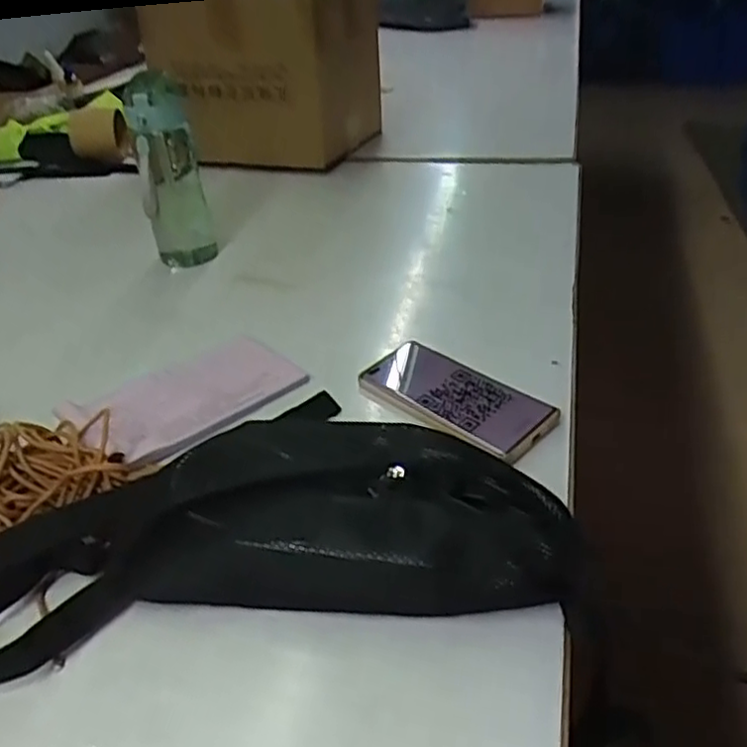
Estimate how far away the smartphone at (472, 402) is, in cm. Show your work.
Opposite edges: (377, 362), (541, 438)
Actual span across the view ~ 15.4 cm
Span in pixels = sqrt((541 - 377)**2 + (438 - 362)**2) = 181 px
Focal length ~ 680 px
Distance = focal length * actual span / span in pixels = 680 * 15.4 / 181 = 57.9 cm
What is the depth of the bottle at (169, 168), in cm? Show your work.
Opposite edges: (143, 71), (191, 266)
Actual span across the view ~ 23.7 cm
Span in pixels = sqrt((191 - 143)**2 + (266 - 71)**2) = 201 px
Distance = focal length * actual span / span in pixels = 680 * 23.7 / 201 = 80.2 cm
